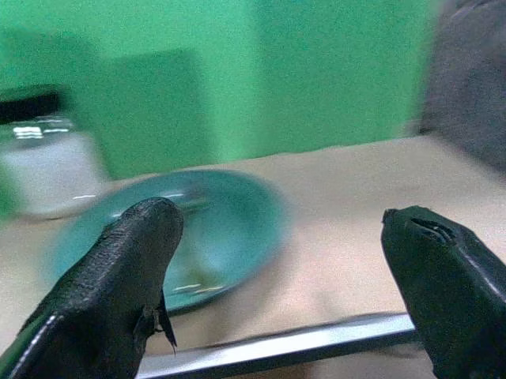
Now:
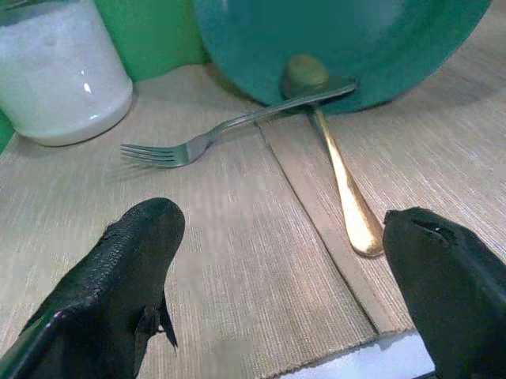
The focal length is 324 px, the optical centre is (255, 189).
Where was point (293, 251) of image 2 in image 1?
hidden
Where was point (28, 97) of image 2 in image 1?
[35, 184]
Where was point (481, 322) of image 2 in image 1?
on the gripper
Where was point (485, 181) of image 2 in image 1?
[277, 267]
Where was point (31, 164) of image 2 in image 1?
[24, 226]
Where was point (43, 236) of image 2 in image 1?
[11, 270]
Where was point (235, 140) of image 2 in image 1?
hidden
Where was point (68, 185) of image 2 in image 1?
[40, 242]
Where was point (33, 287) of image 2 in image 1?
out of view
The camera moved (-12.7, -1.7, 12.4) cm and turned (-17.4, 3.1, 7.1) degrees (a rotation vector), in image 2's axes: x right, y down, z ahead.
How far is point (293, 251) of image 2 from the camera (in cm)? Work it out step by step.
Same point in image 1: hidden, so can't triangulate
Depth by eye ≈ 17.8 cm
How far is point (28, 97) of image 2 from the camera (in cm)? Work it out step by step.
Same point in image 1: (35, 184)
Lens distortion: small
With the camera's turn undone = (35, 184) rotated by (17.4, -3.1, -7.1) degrees = (-6, 111)
Parallax in x = -6 - 28 = -34 px
Pixels from centre = -6 - 255 = -261 px
Depth = (focal length * move right - pixels from centre * move ahead) / parallax = (324 * (-12.7) - (-261) * 12.4) / (-34) = (-4114.8 - (-3236.4)) / (-34) = -878.4 / (-34) = 25.8 cm
